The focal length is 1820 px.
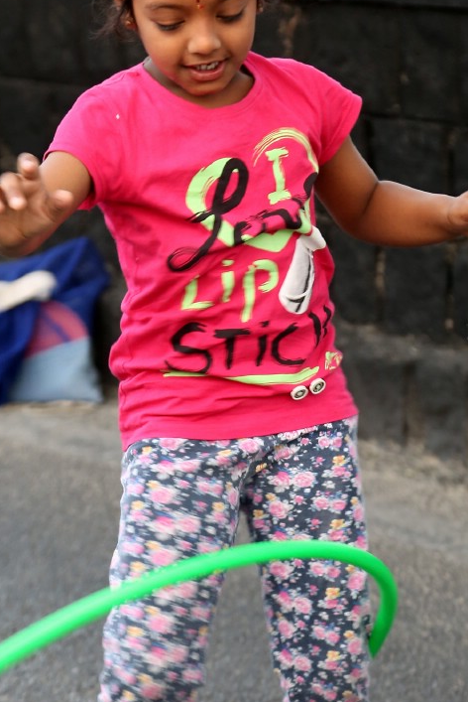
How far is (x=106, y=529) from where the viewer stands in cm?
525

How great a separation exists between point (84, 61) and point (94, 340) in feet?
3.28

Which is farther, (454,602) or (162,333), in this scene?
(454,602)

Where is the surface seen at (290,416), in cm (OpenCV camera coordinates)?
(9, 10, 290)

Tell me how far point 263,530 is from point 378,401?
2.82 metres

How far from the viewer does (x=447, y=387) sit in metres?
5.54

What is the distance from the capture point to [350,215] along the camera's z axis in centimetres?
318

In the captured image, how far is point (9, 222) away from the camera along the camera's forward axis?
269 cm

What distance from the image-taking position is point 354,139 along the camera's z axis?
564 centimetres

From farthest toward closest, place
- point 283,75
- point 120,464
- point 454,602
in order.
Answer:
point 120,464
point 454,602
point 283,75

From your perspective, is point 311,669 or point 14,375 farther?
point 14,375

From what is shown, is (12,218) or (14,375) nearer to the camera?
(12,218)

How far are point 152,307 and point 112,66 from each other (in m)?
3.59

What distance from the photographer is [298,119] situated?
2971mm

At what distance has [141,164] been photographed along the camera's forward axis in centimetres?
286

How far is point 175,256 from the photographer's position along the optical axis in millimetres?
2873

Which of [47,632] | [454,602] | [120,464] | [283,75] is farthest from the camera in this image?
[120,464]

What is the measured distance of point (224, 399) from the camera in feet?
9.44

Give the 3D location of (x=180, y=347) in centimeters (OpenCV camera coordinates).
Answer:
(-8, -1, 289)

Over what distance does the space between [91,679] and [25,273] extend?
2571mm

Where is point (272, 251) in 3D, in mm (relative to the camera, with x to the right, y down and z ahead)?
(61, -158, 2910)

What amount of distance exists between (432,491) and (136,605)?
2.74 metres

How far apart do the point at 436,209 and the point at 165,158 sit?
500mm
